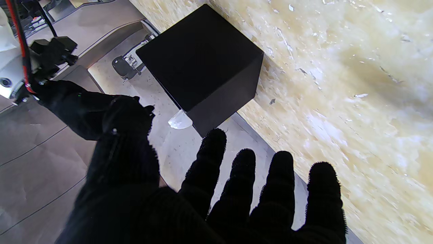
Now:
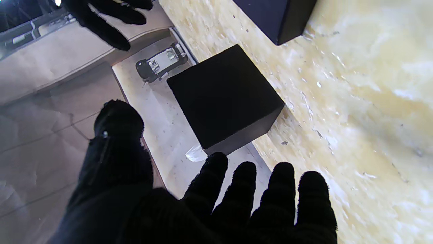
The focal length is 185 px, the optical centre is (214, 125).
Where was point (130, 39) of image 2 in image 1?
[101, 38]
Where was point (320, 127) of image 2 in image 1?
[302, 62]
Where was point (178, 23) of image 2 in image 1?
[147, 12]
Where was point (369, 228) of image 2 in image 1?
[371, 161]
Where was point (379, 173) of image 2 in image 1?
[369, 87]
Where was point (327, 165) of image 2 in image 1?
[317, 106]
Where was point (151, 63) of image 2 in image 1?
[127, 59]
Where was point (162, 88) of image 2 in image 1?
[143, 82]
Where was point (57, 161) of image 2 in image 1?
[45, 172]
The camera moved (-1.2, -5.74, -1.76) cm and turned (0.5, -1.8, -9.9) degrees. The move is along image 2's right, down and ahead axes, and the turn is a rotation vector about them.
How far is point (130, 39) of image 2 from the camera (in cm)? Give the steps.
Match in image 1: (101, 38)
Lens distortion: small
Without the rotation = (101, 38) rotated by (-0.5, 1.8, 9.9) degrees = (125, 24)
Parallax in y = 24 − 39 = -15 px
Pixels from centre = 24 − 125 = -101 px
Depth = (focal length × move down − pixels from centre × move ahead) / parallax = (185 × (-5.74) − (-101) × (-1.76)) / (-15) = (-1061.9 − 177.76) / (-15) = -1239.66 / (-15) = 82.6 cm
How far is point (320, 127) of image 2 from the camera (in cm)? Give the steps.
Match in image 1: (302, 62)
Lens distortion: small
Without the rotation = (302, 62) rotated by (-0.5, 1.8, 9.9) degrees = (319, 80)
Parallax in y = 80 − 127 = -47 px
Pixels from centre = 80 − 125 = -45 px
Depth = (focal length × move down − pixels from centre × move ahead) / parallax = (185 × (-5.74) − (-45) × (-1.76)) / (-47) = (-1061.9 − 79.2) / (-47) = -1141.1 / (-47) = 24.3 cm
